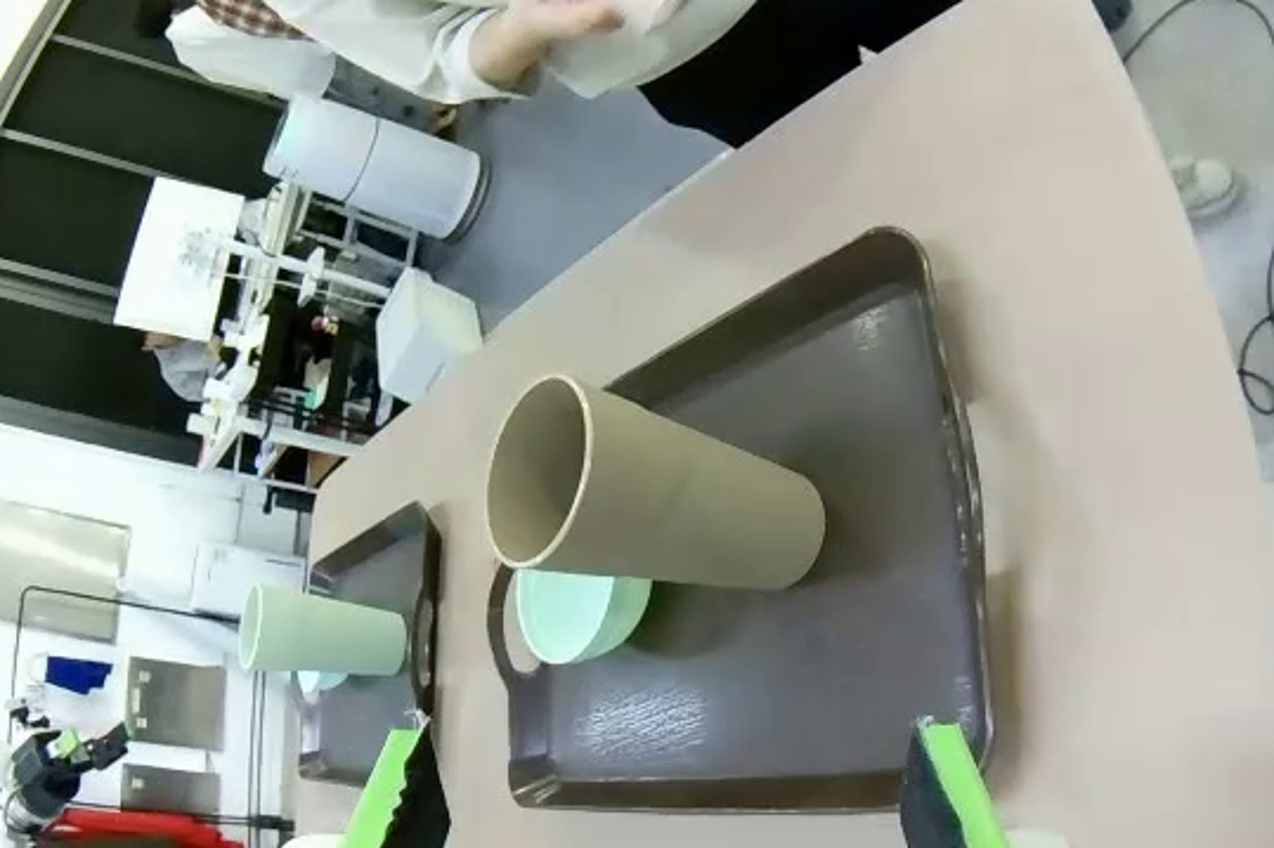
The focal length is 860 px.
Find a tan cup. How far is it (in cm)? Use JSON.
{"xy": [606, 487], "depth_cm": 33.9}
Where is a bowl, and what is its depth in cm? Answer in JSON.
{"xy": [580, 617], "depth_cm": 52.6}
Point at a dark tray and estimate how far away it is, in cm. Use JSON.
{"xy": [748, 700], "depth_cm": 46.2}
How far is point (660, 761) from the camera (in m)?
0.509
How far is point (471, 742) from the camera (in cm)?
70.5
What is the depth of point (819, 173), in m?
0.497
